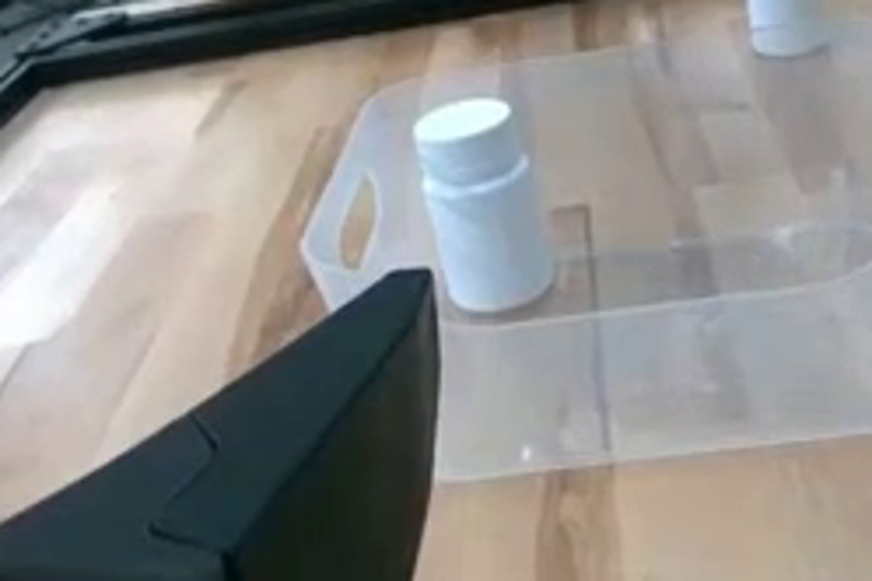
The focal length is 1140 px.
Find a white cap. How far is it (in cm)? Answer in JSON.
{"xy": [467, 131], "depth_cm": 41.3}
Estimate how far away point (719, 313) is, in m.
0.339
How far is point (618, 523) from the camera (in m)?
0.333
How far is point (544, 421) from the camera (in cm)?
35.2
